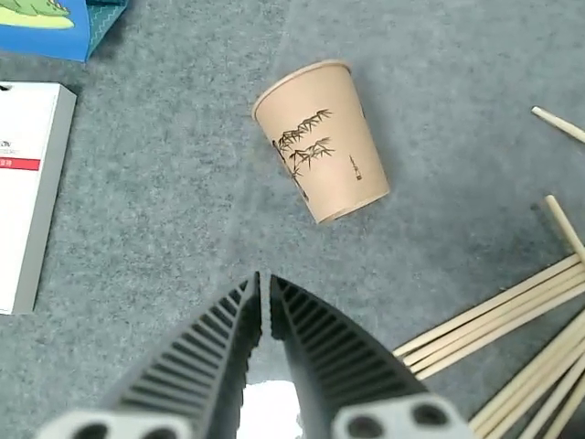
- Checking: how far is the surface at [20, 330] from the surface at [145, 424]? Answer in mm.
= 319
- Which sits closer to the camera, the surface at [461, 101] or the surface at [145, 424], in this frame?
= surface at [145, 424]
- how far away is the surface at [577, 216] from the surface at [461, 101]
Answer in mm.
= 111
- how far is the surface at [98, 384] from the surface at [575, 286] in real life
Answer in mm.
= 339
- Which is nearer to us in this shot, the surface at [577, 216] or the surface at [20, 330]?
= surface at [577, 216]
